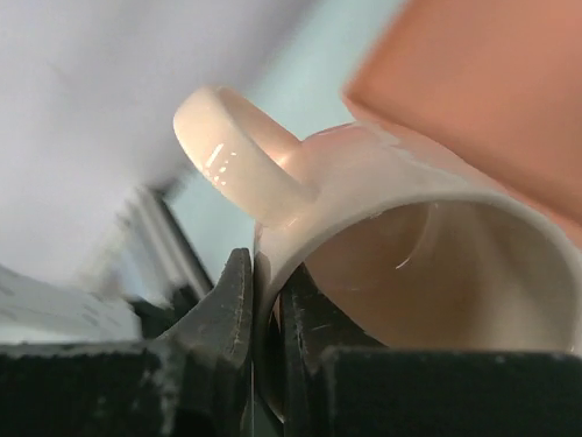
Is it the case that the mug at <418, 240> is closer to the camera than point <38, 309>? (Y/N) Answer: Y.
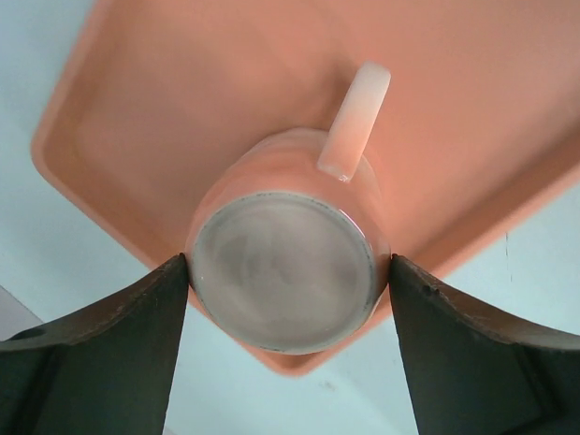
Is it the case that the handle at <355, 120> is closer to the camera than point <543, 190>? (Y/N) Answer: Y.
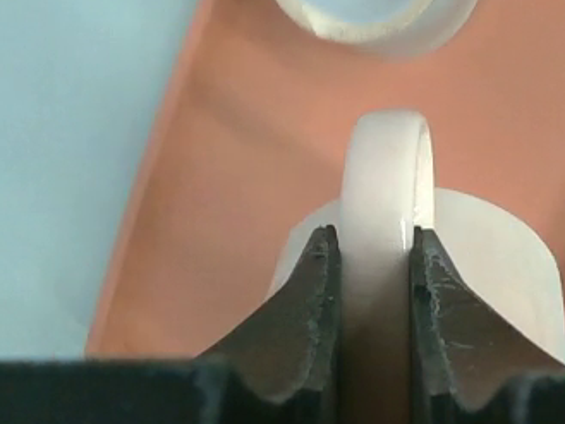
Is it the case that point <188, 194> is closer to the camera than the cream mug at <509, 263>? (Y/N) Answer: N.
